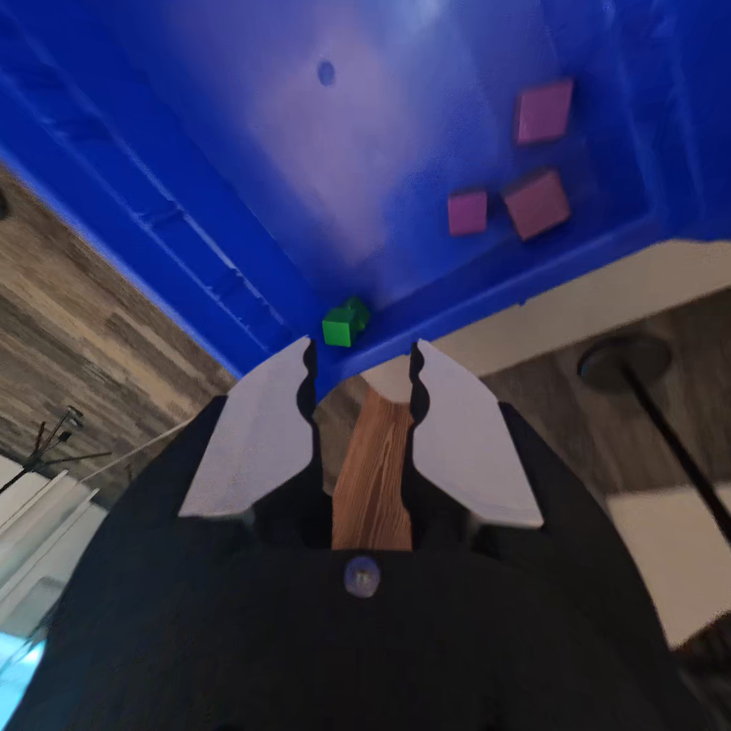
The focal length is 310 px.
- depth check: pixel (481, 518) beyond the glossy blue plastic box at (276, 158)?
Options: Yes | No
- No
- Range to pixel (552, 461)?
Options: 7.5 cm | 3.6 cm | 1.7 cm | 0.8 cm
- 7.5 cm
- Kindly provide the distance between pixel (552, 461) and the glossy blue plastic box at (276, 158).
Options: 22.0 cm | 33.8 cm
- 22.0 cm
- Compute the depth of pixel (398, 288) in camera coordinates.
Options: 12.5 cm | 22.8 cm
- 22.8 cm
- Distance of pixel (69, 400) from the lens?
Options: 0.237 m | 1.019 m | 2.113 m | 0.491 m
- 2.113 m
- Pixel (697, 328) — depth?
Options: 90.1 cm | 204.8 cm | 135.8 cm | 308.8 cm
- 90.1 cm
